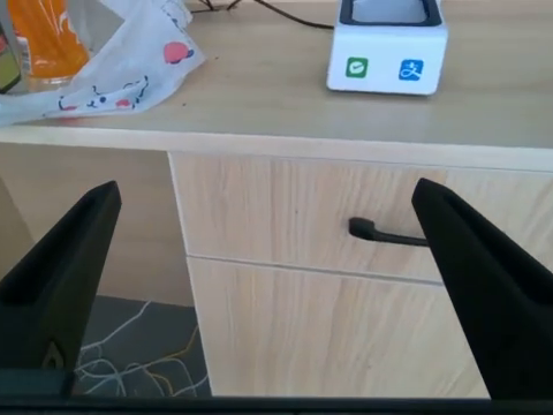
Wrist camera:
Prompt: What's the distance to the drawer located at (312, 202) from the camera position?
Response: Looks like 13.3 inches.

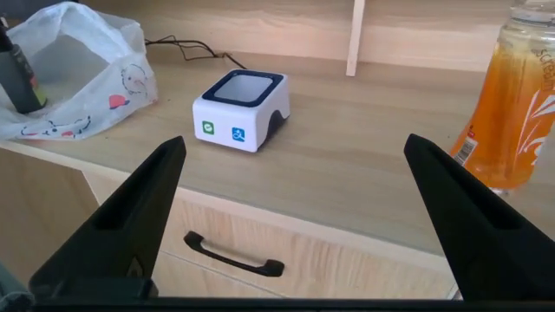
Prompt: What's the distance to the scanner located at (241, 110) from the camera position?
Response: Looks like 13.3 inches.

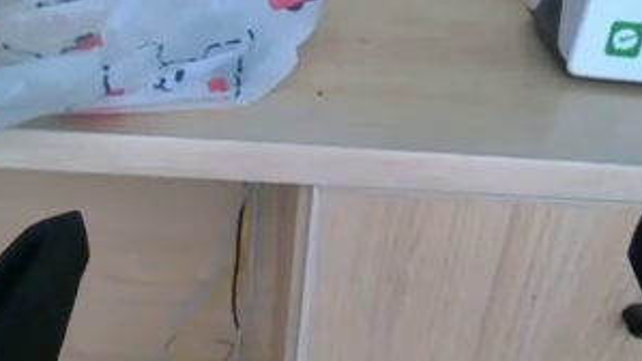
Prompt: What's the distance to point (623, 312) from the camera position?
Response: Looks like 13.7 inches.

